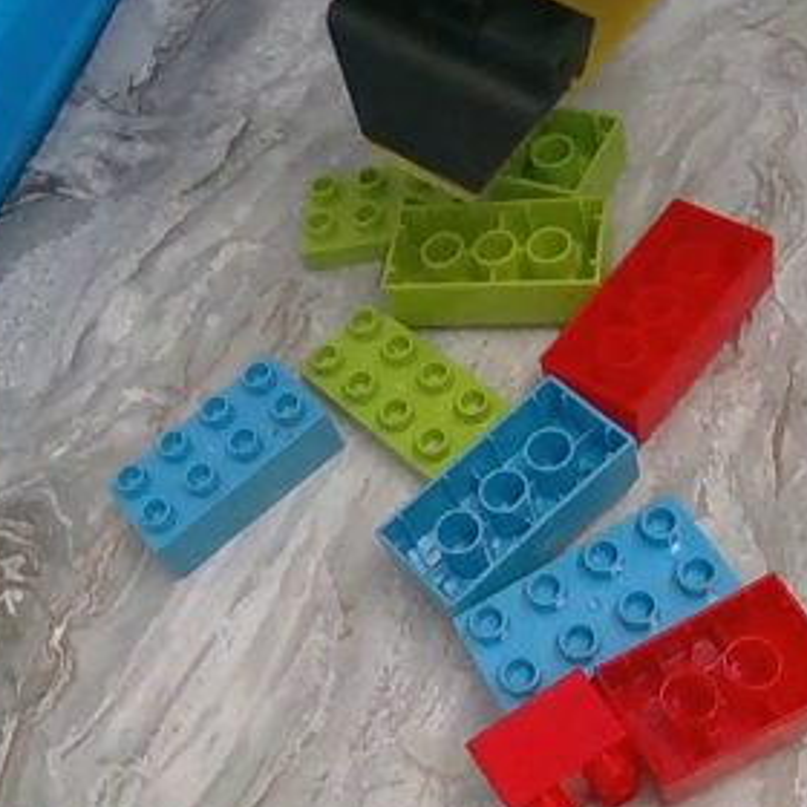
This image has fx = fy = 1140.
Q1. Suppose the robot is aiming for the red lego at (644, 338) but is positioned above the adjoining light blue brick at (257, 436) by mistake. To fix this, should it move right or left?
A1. right

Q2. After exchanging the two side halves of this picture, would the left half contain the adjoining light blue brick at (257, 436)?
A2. no

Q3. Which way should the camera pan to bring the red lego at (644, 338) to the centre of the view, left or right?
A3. right

